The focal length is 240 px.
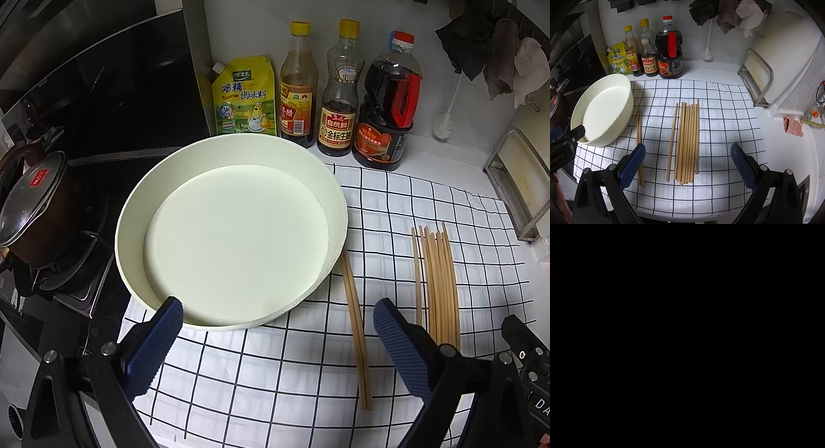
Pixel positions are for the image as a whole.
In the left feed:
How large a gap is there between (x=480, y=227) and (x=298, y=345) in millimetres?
394

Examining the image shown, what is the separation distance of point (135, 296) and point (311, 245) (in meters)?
0.217

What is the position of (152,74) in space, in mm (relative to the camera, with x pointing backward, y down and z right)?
(-323, -271, -220)

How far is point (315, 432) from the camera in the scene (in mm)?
184

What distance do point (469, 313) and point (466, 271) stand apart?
0.072 metres

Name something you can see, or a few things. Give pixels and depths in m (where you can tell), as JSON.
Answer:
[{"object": "lidded pot", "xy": [34, 213]}, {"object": "cream tray", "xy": [131, 204], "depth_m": 0.290}]

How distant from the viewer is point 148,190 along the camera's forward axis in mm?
319

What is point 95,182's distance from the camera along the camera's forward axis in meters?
0.375

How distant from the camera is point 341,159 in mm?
434

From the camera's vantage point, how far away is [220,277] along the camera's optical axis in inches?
10.92

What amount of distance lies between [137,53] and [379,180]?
1.586ft

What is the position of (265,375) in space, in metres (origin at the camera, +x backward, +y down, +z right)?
(-0.229, 0.169, -0.012)

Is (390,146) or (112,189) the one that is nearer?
(390,146)

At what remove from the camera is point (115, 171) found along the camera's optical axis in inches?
18.26

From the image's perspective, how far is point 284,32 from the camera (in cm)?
32.2

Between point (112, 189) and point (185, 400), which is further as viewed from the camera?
point (112, 189)

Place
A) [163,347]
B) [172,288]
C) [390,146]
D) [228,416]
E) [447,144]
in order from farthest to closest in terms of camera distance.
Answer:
[447,144] > [390,146] > [172,288] > [228,416] > [163,347]

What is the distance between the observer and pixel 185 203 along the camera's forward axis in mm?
349
